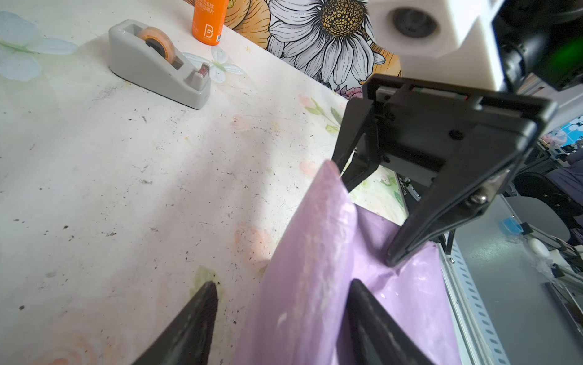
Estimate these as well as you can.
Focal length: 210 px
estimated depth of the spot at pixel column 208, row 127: 28 centimetres
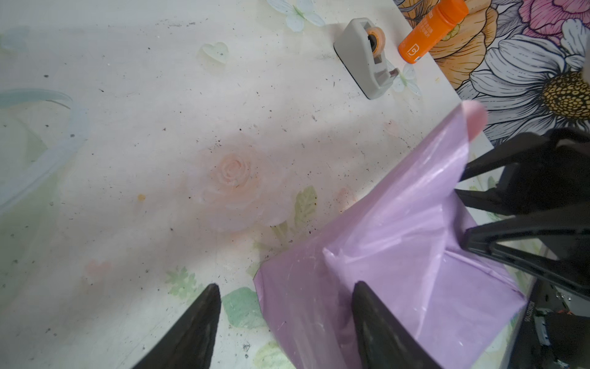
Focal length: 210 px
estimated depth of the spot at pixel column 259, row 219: 22 centimetres
